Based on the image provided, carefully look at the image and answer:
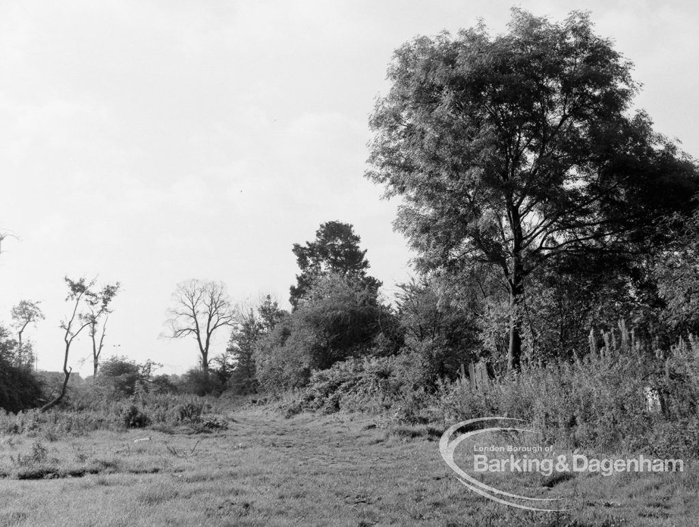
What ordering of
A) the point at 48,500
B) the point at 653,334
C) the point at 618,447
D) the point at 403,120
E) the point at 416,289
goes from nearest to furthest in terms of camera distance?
the point at 48,500
the point at 618,447
the point at 653,334
the point at 403,120
the point at 416,289

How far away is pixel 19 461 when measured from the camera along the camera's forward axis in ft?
32.4

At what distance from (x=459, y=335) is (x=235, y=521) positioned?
16.7 m

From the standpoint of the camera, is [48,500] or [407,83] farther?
[407,83]

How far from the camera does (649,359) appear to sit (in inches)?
364

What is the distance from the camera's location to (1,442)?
13.7m

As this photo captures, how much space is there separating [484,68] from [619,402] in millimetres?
10087

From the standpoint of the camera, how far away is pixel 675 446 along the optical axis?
7836 mm

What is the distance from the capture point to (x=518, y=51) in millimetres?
15797

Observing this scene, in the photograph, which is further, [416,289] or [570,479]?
[416,289]

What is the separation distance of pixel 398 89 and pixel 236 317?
36.6 m

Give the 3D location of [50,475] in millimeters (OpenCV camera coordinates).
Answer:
(-4954, 3508, 9141)

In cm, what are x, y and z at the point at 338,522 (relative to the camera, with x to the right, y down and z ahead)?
(-12, 288, 614)

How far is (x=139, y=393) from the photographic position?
26.6 m

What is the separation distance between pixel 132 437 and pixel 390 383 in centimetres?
908

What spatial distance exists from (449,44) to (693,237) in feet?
28.4

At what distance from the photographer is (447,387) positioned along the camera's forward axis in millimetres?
15641

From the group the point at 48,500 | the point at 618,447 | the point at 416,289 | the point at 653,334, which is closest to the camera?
the point at 48,500

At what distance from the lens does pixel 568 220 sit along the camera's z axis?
16344 millimetres

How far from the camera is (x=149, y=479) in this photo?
28.3ft

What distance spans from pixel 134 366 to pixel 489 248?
35012mm

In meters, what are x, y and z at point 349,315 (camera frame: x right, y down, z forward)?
(0.02, 2.70, 28.94)

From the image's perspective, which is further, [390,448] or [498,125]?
[498,125]
